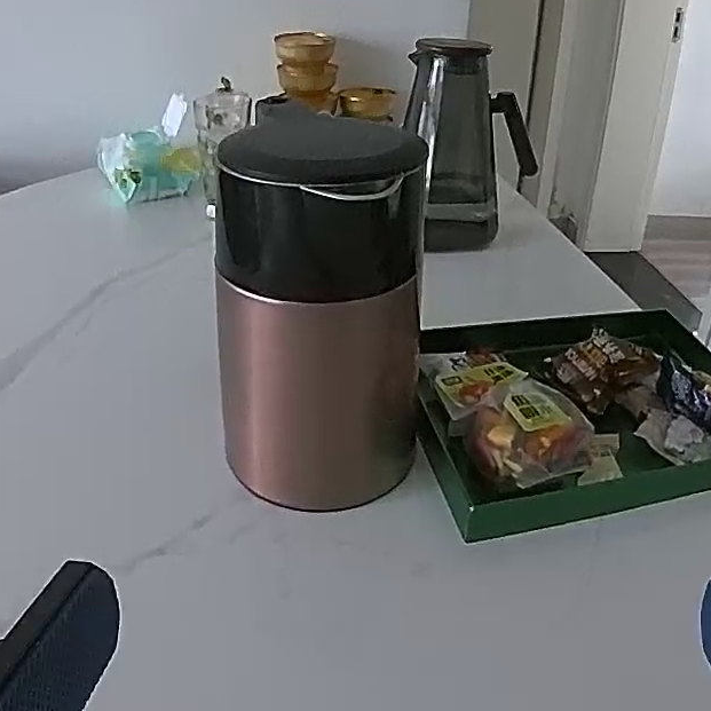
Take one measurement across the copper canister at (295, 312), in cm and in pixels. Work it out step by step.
Actual size ≈ 12.7 cm
Endpoints: (218, 311), (418, 316)
Size in the image = √((418 − 218)² + (316 − 311)²) = 200 px
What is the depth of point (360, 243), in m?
0.389
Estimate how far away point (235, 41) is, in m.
1.054
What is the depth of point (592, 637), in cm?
41.0
